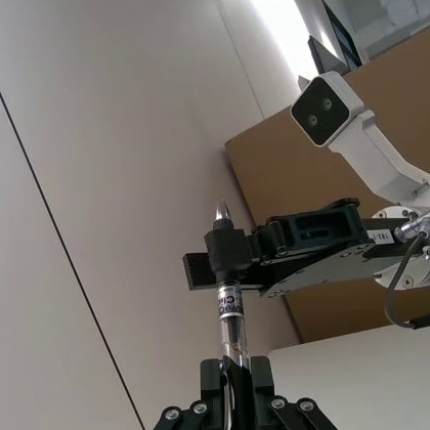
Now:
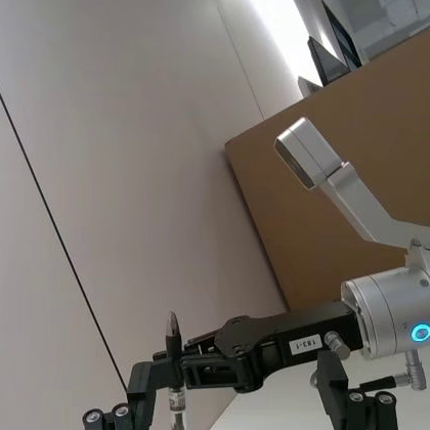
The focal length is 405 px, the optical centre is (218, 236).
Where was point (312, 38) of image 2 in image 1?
[313, 37]
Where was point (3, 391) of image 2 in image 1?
[3, 390]
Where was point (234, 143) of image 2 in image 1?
[235, 142]
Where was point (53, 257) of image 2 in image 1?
[53, 256]
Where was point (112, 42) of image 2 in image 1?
[112, 41]
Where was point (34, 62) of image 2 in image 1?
[34, 62]
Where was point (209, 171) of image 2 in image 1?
[209, 170]
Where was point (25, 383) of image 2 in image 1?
[25, 382]
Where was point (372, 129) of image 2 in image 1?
hidden
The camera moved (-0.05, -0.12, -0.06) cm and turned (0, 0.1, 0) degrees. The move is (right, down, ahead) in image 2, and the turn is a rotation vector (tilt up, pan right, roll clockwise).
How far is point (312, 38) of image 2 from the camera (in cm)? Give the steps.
In image 1: (313, 37)
Lens distortion: small
Without the rotation = (313, 37) rotated by (0, -0.1, 0) degrees = (312, 37)
Shift in y = 37 - 38 = -1 px, too small to triangulate
Depth ≈ 230.4 cm
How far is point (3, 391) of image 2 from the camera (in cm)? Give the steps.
In image 1: (3, 390)
Lens distortion: small
Without the rotation = (3, 390) rotated by (0, -0.1, 0) degrees = (2, 390)
Shift in x = 2 - 3 = -1 px, too small to triangulate
Depth ≈ 43.2 cm
